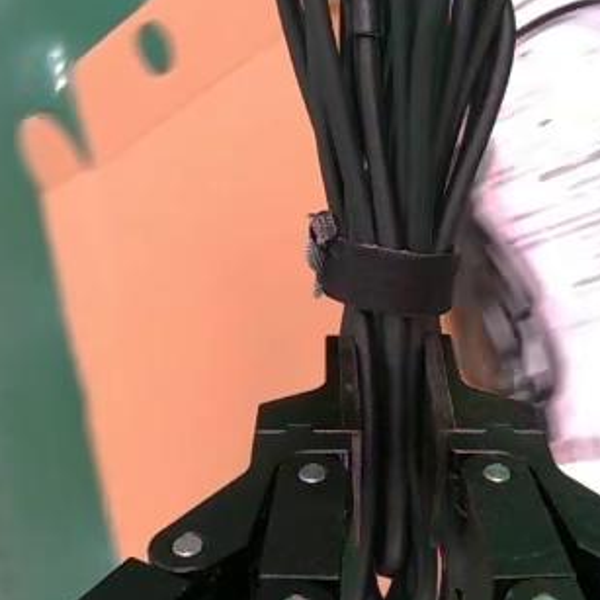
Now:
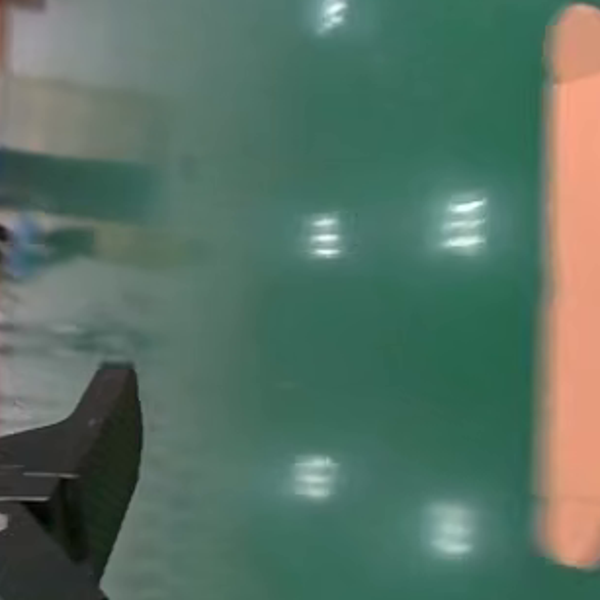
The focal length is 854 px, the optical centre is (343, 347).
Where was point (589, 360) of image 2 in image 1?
[208, 430]
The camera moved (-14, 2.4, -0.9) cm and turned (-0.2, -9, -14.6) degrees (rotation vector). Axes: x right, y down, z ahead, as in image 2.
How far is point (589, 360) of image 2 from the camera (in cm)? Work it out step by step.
In image 1: (208, 430)
Lens distortion: small
With the camera's turn undone = (208, 430) rotated by (0.2, 9, 14.6) degrees = (326, 407)
Shift in x = 326 - 589 = -263 px
Pixels from centre = 326 - 343 = -17 px
Depth = (focal length × move right - pixels from centre × move ahead) / shift = (854 × (-14) - (-17) × (-0.9)) / (-263) = (-11956 - 15.3) / (-263) = -11971.3 / (-263) = 45.5 cm
